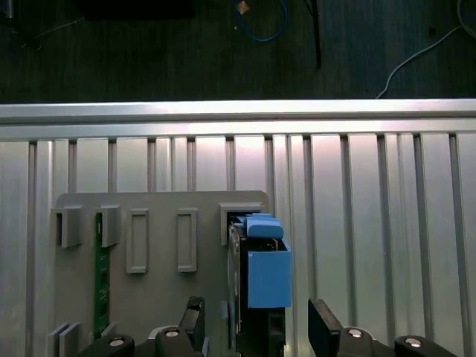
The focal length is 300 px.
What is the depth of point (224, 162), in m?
0.297
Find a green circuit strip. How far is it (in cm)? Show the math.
Position in the image: (101, 253)
Edge pixels: (101, 213), (101, 332)
Apparent size = 332 - 213 = 119 px
Actual size ~ 10.6 cm
Distance = focal length * actual size / apparent size = 300 * 10.6 / 119 = 26.7 cm
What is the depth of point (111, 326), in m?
0.269
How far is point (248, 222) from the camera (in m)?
0.139
